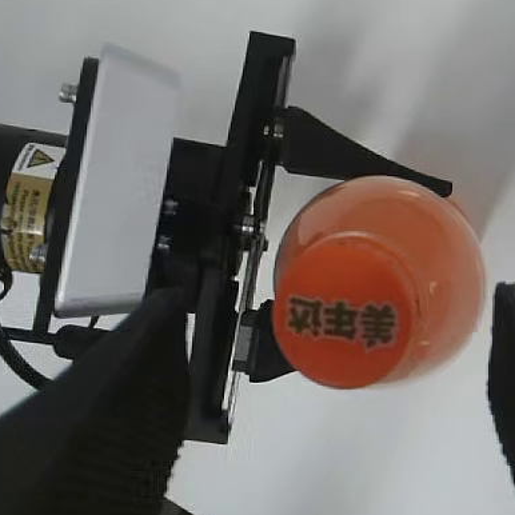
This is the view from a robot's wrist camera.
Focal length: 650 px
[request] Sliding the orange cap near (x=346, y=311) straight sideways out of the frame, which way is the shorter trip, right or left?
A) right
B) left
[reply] A)
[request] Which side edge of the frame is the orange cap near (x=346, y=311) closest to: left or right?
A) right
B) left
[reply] A)
